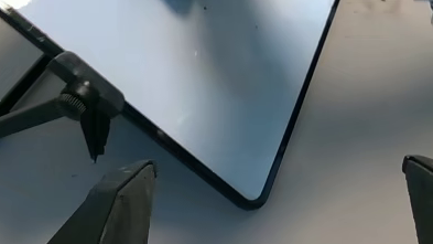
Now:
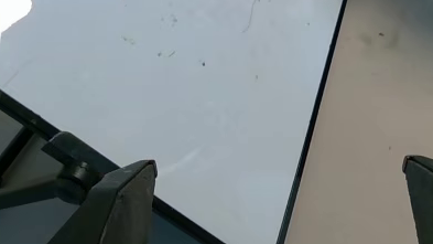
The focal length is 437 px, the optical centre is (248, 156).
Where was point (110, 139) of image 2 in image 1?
[112, 66]
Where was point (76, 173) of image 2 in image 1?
[78, 90]
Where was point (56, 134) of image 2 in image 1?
[61, 53]
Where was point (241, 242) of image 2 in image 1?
[232, 177]
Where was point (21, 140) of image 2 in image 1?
[29, 78]
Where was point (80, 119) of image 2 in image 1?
[85, 44]
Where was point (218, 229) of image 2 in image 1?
[211, 162]
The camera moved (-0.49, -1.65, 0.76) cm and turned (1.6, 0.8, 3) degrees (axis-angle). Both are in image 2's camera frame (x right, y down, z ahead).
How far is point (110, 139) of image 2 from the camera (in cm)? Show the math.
Match in image 1: (112, 66)
Lens distortion: small
With the camera's turn undone = (112, 66) rotated by (-1.6, -0.8, -3) degrees = (102, 86)
Disparity in y = 86 - 139 = -53 px
Pixels from centre = 86 - 156 = -70 px
Depth = (focal length * move down - pixels from centre * move ahead) / disparity = (437 * (-1.65) - (-70) * 0.76) / (-53) = (-721.05 - (-53.2)) / (-53) = -667.85 / (-53) = 12.6 cm
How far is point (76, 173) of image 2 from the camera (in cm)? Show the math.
Match in image 1: (78, 90)
Lens distortion: small
With the camera's turn undone = (78, 90) rotated by (-1.6, -0.8, -3) degrees = (69, 111)
Disparity in y = 111 - 173 = -62 px
Pixels from centre = 111 - 156 = -45 px
Depth = (focal length * move down - pixels from centre * move ahead) / disparity = (437 * (-1.65) - (-45) * 0.76) / (-62) = (-721.05 - (-34.2)) / (-62) = -686.85 / (-62) = 11.1 cm
